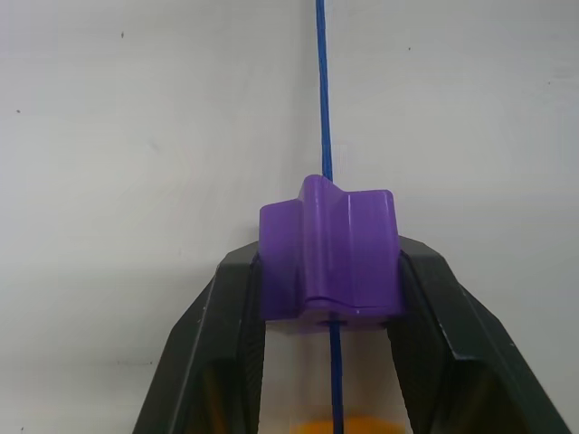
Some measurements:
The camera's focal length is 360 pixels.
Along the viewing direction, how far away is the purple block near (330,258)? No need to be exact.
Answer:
7 centimetres
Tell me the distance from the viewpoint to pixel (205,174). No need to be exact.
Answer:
12 centimetres
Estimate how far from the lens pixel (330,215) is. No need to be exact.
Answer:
8 centimetres
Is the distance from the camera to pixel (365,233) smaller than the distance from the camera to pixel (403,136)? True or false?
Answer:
true
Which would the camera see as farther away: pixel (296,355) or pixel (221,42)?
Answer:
pixel (221,42)
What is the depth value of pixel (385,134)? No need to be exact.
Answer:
12 centimetres
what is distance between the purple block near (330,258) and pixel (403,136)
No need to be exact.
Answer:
6 centimetres
